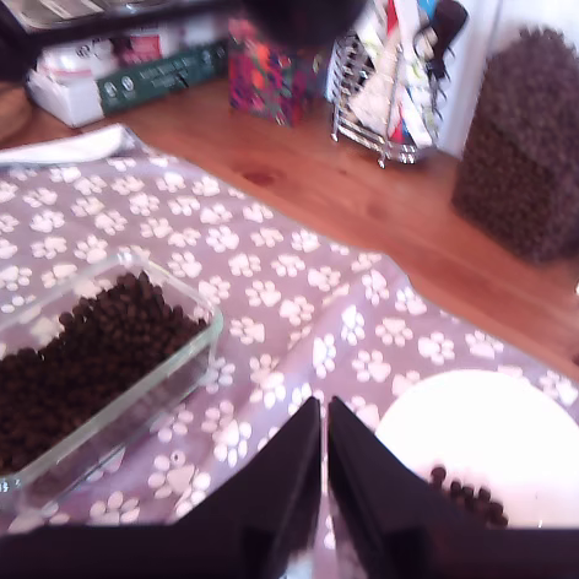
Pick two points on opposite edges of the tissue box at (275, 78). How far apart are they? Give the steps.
Physical span: about 11.8 cm
Opposite edges: (230, 59), (313, 95)
Span in pixels = sqrt((313 - 230)^2 + (95 - 59)^2) = 90 px
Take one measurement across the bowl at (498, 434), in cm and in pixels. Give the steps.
Physical span: about 6.9 cm
Opposite edges: (485, 485), (536, 390)
Span in pixels = sqrt((536 - 485)^2 + (485 - 390)^2) = 108 px
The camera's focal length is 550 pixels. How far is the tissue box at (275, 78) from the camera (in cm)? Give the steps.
Distance from the camera = focal length * physical span / span in pixels = 550 * 11.8 / 90 = 72.1 cm
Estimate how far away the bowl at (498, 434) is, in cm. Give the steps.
Distance from the camera = focal length * physical span / span in pixels = 550 * 6.9 / 108 = 35.1 cm
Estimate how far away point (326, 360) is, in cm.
45.7
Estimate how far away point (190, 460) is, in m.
0.389
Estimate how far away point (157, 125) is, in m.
0.722
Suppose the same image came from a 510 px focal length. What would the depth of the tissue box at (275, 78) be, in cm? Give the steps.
Distance from the camera = focal length * physical span / span in pixels = 510 * 11.8 / 90 = 66.9 cm
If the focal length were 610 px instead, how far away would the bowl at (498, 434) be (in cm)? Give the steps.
Distance from the camera = focal length * physical span / span in pixels = 610 * 6.9 / 108 = 39.0 cm
